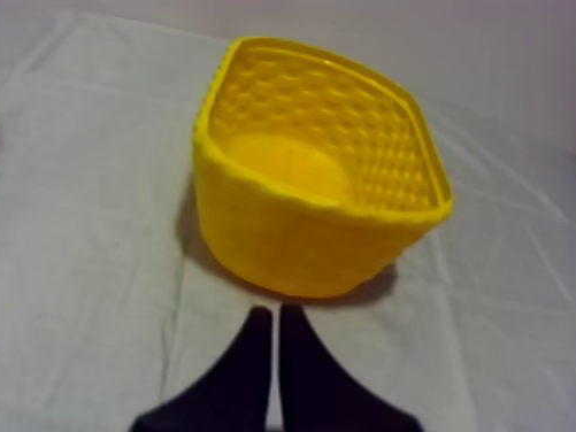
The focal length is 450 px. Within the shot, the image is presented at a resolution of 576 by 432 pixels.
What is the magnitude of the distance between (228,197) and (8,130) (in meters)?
0.27

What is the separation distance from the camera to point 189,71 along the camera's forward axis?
514 mm

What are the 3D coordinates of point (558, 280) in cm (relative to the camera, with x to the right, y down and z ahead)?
(30.2, 7.3, 43.1)

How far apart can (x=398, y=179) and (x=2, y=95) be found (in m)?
0.41

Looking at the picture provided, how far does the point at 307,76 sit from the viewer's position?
0.41 meters

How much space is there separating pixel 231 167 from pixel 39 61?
1.222ft

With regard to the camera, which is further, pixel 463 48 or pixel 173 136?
pixel 463 48

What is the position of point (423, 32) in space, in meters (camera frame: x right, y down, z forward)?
(0.197, -0.268, 0.593)

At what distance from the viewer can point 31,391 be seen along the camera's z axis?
8.63 inches

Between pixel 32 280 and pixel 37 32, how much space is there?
39.7 centimetres

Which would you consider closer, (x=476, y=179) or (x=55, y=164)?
(x=55, y=164)

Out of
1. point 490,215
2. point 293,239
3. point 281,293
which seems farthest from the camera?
point 490,215

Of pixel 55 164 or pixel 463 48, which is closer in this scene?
pixel 55 164

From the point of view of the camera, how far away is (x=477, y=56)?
61.2 cm

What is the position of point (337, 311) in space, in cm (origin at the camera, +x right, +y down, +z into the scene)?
(3.7, 7.2, 32.8)

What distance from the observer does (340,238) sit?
10.25 inches

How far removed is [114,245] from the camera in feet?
1.03

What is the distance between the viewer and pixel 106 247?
0.31m

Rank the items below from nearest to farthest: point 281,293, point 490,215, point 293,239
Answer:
point 293,239 → point 281,293 → point 490,215

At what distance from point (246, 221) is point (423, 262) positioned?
0.20 metres

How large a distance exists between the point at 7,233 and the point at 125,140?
148 millimetres

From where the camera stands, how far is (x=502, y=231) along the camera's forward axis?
18.29 inches

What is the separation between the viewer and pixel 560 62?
605 millimetres
